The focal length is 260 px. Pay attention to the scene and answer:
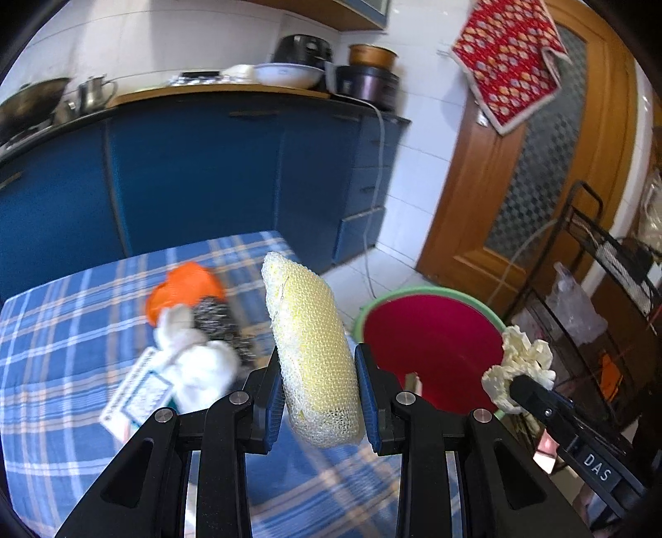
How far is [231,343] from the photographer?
20.3 centimetres

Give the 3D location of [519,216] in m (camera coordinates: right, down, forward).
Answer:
(0.884, -0.300, 0.881)

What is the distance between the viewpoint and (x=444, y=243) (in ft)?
3.86

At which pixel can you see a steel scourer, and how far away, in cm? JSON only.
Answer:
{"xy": [217, 323], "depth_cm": 20.0}

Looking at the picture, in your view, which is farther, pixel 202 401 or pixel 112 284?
pixel 112 284

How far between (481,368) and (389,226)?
1.18 metres

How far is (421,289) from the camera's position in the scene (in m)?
0.39

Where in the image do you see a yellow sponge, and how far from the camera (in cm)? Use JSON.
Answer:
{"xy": [311, 351], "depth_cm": 9.4}

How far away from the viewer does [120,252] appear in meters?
0.45

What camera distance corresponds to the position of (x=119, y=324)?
217 millimetres

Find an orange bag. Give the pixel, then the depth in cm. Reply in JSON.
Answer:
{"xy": [182, 290], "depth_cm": 22.6}

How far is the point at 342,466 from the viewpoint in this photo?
15.5cm

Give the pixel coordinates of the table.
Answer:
[61,372]

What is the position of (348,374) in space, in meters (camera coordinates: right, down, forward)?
(0.009, 0.036, 0.096)

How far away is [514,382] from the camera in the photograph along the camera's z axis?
0.419 ft

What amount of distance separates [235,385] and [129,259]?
10.81 inches

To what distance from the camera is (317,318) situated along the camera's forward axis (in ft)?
0.34

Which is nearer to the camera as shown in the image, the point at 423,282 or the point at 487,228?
the point at 487,228

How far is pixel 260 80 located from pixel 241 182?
1.089 feet

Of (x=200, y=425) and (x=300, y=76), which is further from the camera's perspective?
(x=300, y=76)

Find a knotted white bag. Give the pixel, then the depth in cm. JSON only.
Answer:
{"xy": [194, 363], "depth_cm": 15.6}

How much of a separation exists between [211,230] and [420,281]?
1.10 meters

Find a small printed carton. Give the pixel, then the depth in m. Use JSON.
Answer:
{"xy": [138, 397], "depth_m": 0.149}
